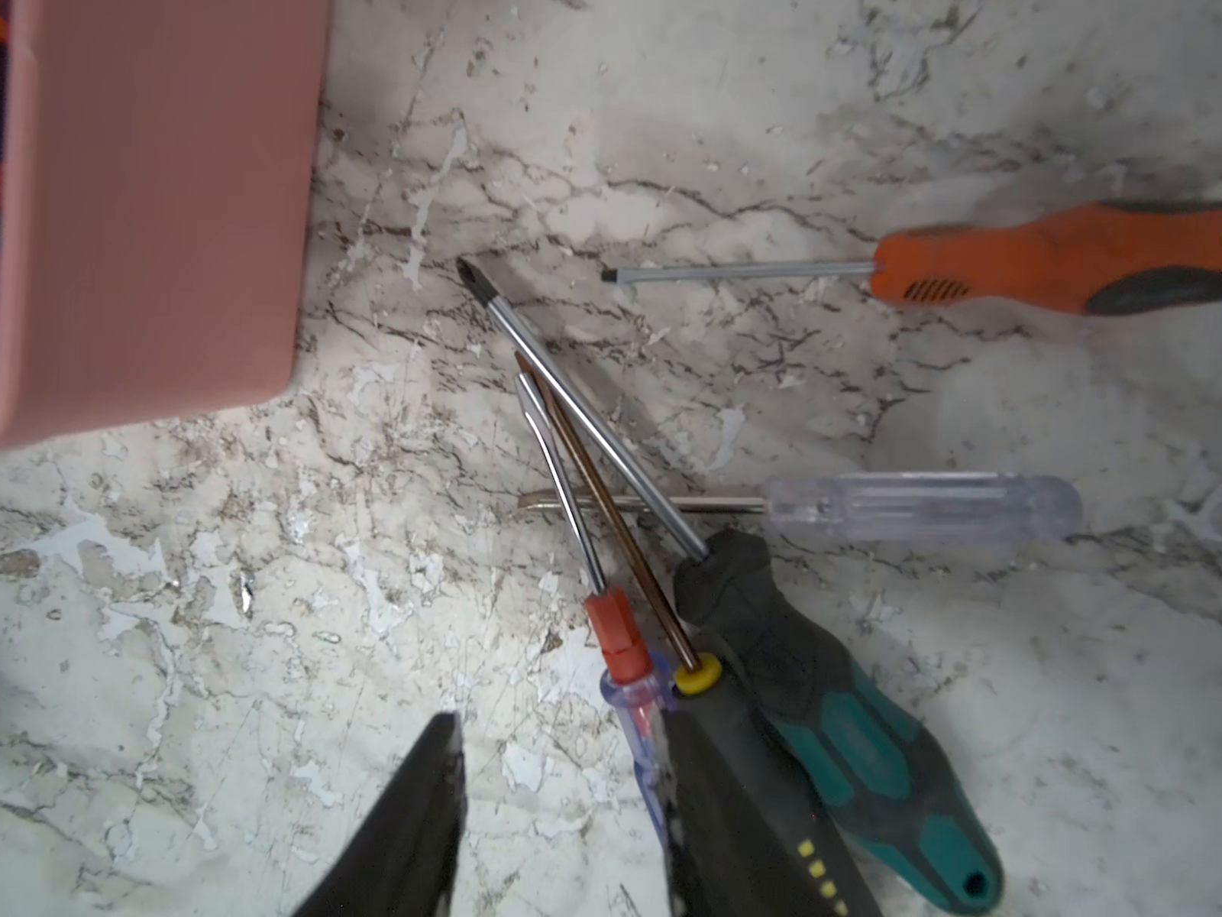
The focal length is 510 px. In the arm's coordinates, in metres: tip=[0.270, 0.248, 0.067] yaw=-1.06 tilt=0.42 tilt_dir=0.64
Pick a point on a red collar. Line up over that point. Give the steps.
Red collar: pixel (631, 666)
Spot straight below the gripper: (560, 628)
Offset right in the image ≈ 0.020 m
Offset up in the image ≈ -0.004 m
Image right, in the arm's axes = (cos(yaw), sin(yaw)) = (cos(-1.06), sin(-1.06)) = (0.489, -0.872)
Image up, in the arm's axes = (-sin(yaw), cos(yaw)) = (0.872, 0.489)
Move = offset right × image right + offset up × image up = 0.020 × (0.489, -0.872) + (-0.004) × (0.872, 0.489) = (0.006, -0.019) m
New position = tip + move = (0.270, 0.248) + (0.006, -0.019) = (0.276, 0.229) m
Length of the move = √(0.006² + (-0.019)²) = 0.01992 m
Lined up before moving (within 0.02 m)? 0.01992 < 0.02, so yes
